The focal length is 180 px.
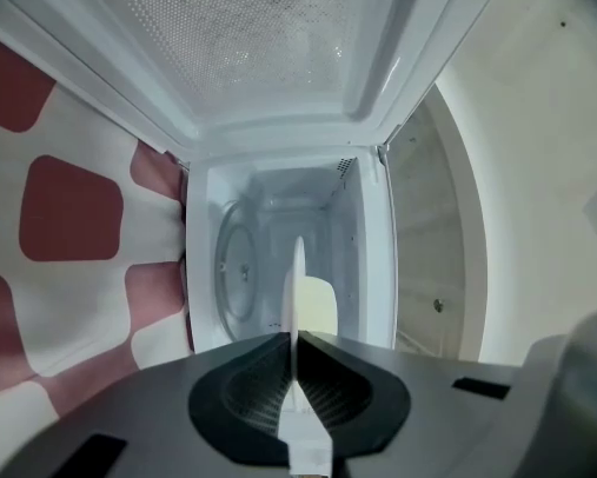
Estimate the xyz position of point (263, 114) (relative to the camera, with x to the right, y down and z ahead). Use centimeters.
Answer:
(-2.9, -10.8, 13.4)

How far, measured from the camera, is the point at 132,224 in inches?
5.00

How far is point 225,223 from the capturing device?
0.761ft

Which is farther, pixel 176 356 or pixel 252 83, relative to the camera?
pixel 176 356

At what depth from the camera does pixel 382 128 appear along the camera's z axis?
0.148 metres

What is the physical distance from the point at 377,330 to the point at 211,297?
0.191m

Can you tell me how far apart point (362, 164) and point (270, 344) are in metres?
0.196

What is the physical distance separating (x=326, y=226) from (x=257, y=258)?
0.612 feet

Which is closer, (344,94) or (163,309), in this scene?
(344,94)

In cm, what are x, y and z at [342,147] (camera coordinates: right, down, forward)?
(5.0, -10.4, 18.8)

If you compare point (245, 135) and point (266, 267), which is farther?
point (266, 267)

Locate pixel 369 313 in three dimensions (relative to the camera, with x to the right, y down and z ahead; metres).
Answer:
(0.078, 0.081, 0.180)

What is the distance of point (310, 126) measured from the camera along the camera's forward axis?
0.488ft

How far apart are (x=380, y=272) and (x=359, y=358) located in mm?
132

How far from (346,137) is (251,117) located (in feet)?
0.308

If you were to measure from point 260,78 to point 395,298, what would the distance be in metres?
0.236

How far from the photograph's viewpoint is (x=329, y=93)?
0.380 feet

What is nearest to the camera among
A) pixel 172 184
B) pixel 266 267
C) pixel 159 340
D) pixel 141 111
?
pixel 141 111

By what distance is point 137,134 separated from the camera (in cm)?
11.3

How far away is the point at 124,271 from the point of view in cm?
11.4

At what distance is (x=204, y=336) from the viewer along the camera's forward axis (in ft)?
0.578

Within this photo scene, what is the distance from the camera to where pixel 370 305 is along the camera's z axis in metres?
0.180

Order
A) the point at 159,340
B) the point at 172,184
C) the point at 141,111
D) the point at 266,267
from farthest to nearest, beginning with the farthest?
the point at 266,267 > the point at 172,184 > the point at 159,340 > the point at 141,111
